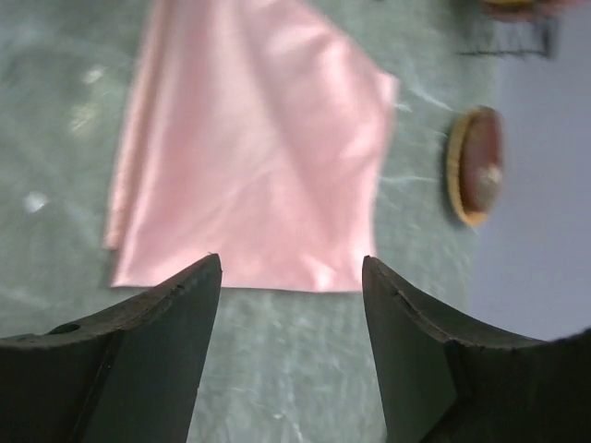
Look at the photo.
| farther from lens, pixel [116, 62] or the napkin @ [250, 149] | napkin @ [250, 149] |
